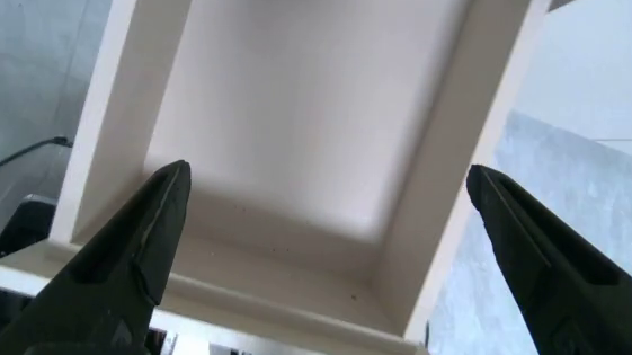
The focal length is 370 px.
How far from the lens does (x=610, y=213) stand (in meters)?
0.869

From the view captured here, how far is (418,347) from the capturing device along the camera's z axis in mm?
355

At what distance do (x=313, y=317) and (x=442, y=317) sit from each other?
1.964ft

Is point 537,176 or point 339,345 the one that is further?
point 537,176

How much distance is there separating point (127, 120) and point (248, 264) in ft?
0.670

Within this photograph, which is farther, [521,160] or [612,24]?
[521,160]

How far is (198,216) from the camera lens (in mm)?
463

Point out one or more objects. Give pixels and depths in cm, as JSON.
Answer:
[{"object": "drawer", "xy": [306, 94], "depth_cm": 45.8}]

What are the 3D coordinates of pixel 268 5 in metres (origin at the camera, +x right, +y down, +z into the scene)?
(-0.057, -0.205, 0.436)

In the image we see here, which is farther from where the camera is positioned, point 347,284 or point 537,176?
point 537,176

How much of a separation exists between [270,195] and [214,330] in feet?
0.668

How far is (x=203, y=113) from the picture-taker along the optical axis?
44.9cm

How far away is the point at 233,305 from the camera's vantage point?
1.090 feet

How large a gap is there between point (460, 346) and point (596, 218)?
438mm

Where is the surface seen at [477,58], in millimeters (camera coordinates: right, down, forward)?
(167, -124, 386)

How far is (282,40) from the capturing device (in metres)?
0.445

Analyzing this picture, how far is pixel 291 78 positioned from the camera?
0.454 meters

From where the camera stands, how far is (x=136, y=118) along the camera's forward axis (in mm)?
387
